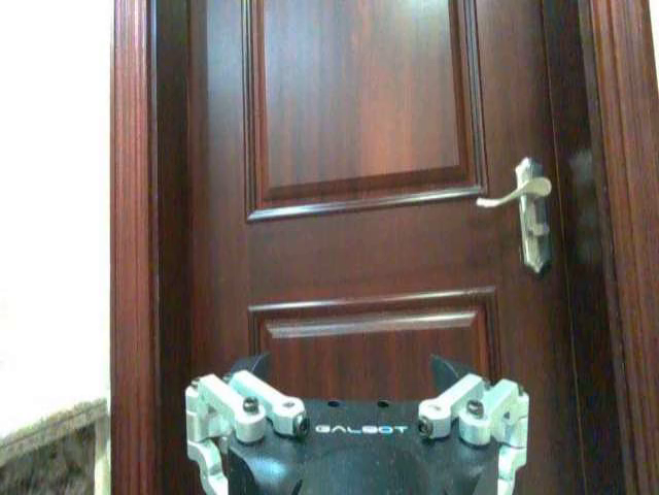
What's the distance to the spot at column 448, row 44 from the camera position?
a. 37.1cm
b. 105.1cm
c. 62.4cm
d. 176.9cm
c.
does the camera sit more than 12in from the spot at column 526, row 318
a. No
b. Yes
b.
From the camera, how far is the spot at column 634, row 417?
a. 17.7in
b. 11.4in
a.
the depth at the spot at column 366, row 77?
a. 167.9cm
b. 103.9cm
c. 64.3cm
c.
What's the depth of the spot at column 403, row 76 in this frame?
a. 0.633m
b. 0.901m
a.
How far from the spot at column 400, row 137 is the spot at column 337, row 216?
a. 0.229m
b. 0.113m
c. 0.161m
c.
